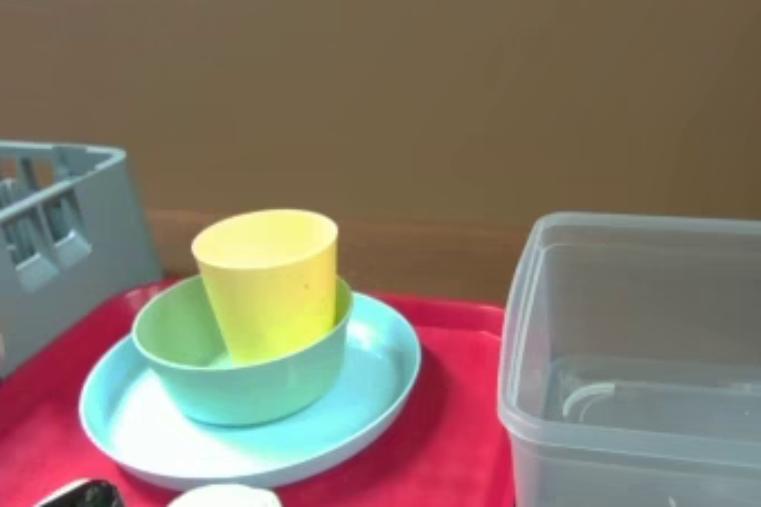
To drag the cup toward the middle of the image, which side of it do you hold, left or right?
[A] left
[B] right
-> B
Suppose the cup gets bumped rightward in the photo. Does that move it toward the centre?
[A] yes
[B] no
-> A
